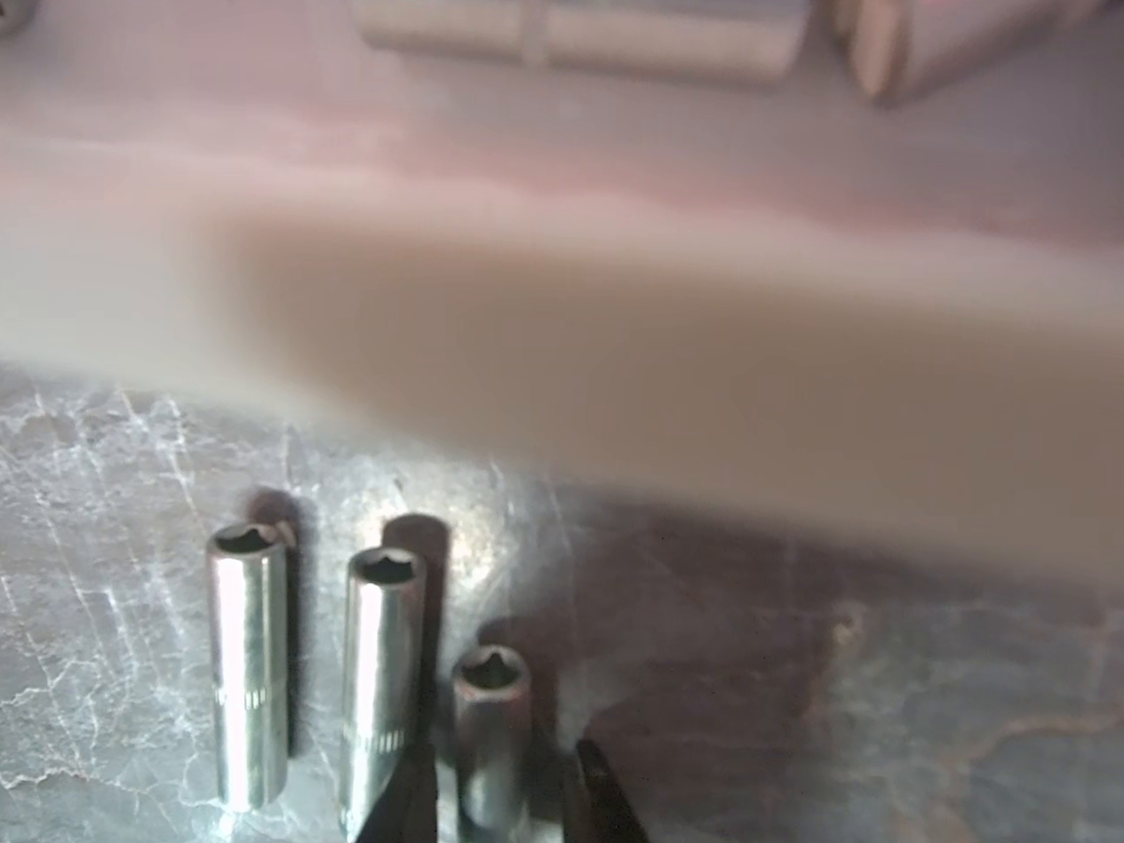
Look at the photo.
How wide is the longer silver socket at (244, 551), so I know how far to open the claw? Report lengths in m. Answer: 0.012 m
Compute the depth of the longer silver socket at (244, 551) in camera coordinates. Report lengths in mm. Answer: 95 mm
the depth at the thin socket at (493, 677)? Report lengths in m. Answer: 0.092 m
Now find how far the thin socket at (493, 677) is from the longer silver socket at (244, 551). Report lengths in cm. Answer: 4.3 cm
